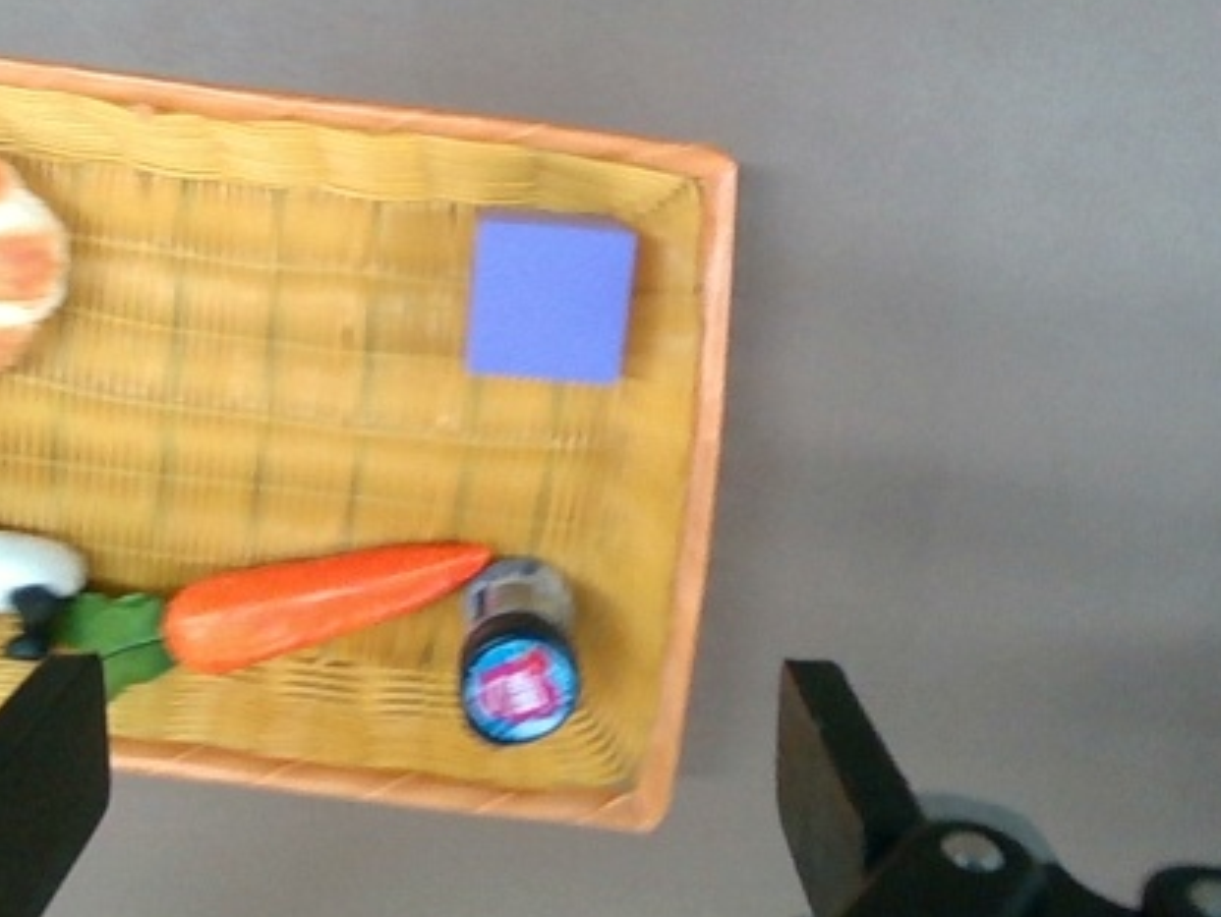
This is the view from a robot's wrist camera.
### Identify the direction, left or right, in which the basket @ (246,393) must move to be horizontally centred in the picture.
right

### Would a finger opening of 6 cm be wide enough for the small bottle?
yes

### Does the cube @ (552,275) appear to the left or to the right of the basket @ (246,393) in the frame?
right

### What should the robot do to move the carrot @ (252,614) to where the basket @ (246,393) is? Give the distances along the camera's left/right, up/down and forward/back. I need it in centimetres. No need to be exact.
left 1 cm, then up 9 cm, then forward 2 cm

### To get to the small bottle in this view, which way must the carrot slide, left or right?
right

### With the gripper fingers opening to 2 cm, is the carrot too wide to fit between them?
yes

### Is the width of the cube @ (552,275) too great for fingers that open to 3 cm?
yes

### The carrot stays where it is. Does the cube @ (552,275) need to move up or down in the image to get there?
down

